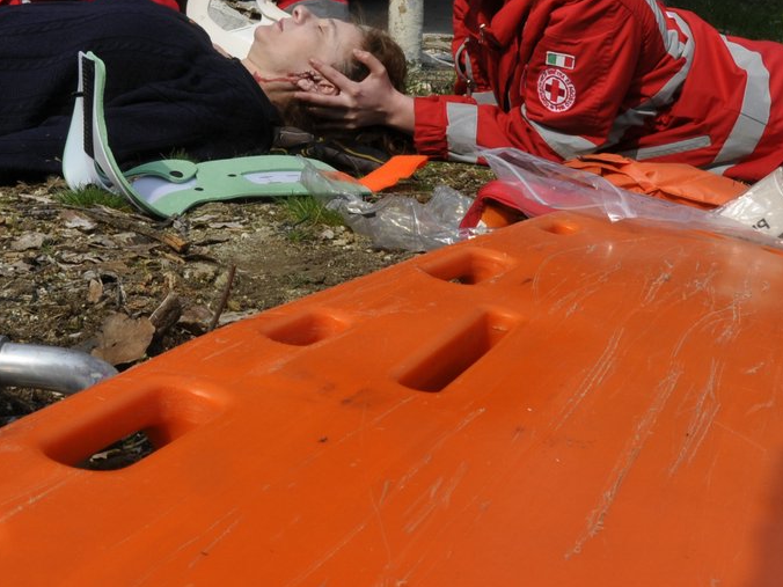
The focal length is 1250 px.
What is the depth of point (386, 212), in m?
2.992
